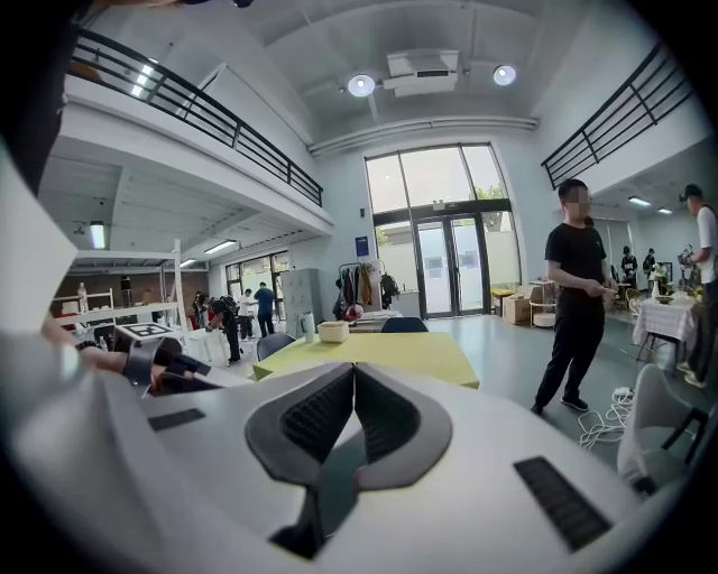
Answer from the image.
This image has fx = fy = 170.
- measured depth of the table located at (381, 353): 0.94m.
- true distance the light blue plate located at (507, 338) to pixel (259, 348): Light blue plate not visible.
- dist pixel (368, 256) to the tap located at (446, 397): No tap visible.
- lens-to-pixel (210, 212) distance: 2.26m.
